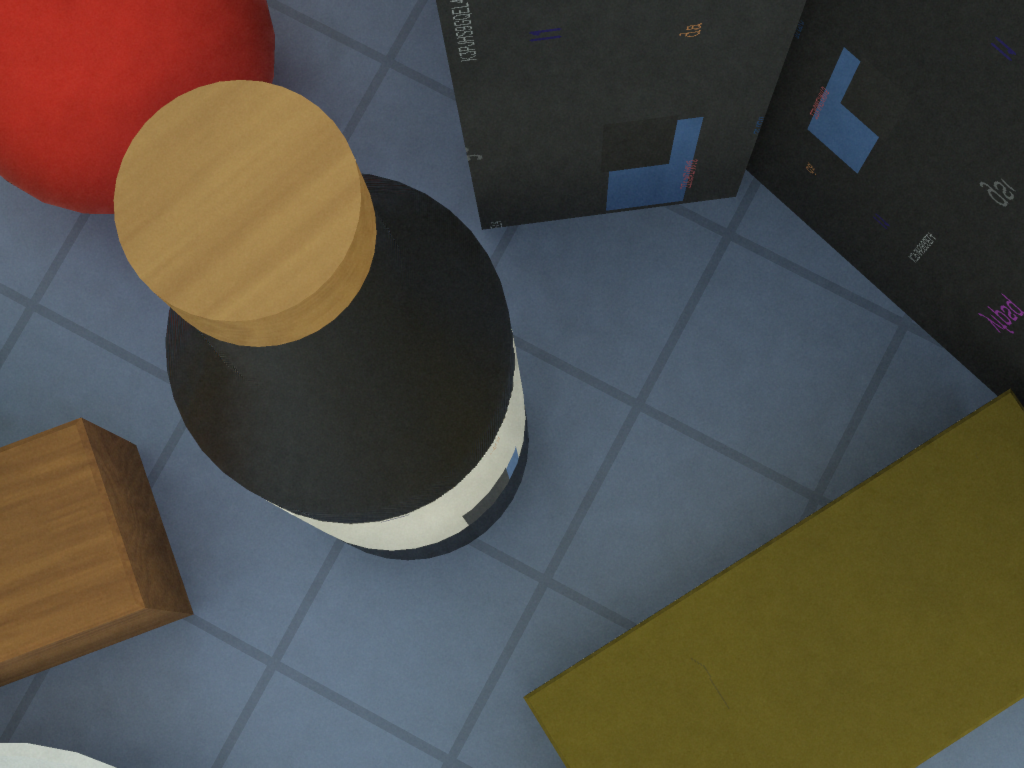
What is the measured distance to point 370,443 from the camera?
27.9 cm

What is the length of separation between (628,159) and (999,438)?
105 millimetres

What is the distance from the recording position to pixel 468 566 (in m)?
0.43

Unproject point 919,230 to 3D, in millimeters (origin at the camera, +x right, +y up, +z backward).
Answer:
(89, 34, -385)

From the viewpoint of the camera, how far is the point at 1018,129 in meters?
0.31

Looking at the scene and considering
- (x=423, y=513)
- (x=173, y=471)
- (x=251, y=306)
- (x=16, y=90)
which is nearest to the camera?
(x=251, y=306)

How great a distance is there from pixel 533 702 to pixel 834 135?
14.0cm

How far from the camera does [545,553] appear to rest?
43.4 centimetres

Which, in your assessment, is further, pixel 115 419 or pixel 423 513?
pixel 115 419

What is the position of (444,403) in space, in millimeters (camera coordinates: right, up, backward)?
(-11, -3, -284)

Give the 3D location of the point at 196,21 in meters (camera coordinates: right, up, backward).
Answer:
(-0.070, 0.081, -0.391)

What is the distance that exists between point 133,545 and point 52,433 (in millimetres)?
31

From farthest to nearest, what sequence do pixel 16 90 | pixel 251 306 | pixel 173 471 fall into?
pixel 173 471, pixel 16 90, pixel 251 306

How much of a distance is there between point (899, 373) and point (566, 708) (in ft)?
0.41

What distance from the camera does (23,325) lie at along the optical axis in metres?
0.45

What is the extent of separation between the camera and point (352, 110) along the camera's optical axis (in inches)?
17.85

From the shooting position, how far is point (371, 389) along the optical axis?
0.27 meters

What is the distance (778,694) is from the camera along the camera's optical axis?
1.268 ft

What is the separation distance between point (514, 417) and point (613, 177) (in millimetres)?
89

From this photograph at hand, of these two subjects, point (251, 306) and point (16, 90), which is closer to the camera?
point (251, 306)

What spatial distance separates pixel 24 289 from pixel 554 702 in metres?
0.17

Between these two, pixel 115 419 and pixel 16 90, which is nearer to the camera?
pixel 16 90

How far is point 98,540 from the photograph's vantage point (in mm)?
384
